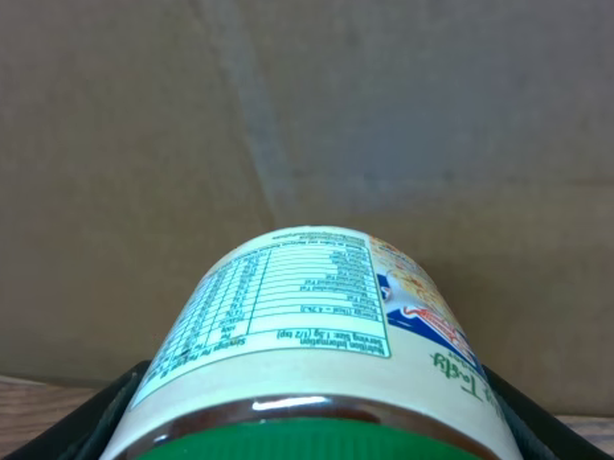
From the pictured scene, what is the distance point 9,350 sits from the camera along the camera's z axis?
350mm

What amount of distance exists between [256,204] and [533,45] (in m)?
0.12

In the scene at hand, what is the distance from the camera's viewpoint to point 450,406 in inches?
2.36

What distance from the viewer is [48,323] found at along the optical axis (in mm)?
303

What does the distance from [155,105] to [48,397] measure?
26.5 cm

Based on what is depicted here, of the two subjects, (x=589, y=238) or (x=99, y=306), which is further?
(x=99, y=306)

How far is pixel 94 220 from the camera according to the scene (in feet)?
0.74

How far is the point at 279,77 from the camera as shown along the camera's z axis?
0.15 meters

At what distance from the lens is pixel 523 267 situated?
0.17m

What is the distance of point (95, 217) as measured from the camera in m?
0.22

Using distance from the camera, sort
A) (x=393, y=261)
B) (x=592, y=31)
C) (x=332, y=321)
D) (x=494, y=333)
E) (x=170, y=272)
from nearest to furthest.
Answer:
1. (x=332, y=321)
2. (x=393, y=261)
3. (x=592, y=31)
4. (x=494, y=333)
5. (x=170, y=272)

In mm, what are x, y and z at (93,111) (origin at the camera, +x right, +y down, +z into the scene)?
(-91, -50, 184)

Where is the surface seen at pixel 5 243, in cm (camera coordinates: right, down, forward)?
(-18.2, 0.8, 26.2)

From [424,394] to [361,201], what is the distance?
117mm

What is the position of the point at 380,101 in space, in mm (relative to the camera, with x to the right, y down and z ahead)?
(25, -44, 146)

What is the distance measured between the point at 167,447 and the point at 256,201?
0.448 feet

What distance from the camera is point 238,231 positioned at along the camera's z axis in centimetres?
19.9

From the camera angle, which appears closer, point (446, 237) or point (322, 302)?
point (322, 302)

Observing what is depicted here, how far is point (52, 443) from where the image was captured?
0.06 m

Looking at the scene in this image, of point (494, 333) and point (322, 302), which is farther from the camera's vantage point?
point (494, 333)

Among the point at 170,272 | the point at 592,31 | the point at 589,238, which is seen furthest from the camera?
the point at 170,272

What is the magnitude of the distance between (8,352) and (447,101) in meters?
0.39

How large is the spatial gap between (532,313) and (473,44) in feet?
0.38
